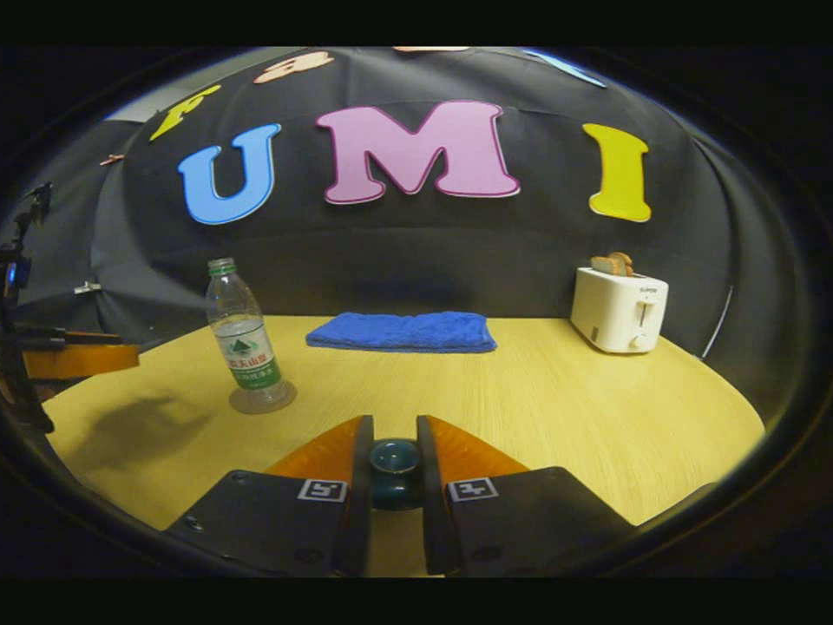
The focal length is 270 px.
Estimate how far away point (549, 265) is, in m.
0.46
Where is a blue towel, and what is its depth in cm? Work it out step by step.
Location: (439, 332)
Edges: (309, 333), (488, 332)
Apparent size = sqrt((488 - 309)^2 + (333 - 332)^2) = 179 px
True size: about 32.6 cm
Depth = focal length * true size / apparent size = 270 * 32.6 / 179 = 49.2 cm
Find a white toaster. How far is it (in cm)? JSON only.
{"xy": [601, 300], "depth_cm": 32.4}
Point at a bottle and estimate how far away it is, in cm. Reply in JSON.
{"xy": [235, 318], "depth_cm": 24.2}
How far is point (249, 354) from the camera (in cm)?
26.4
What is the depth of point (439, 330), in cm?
47.7
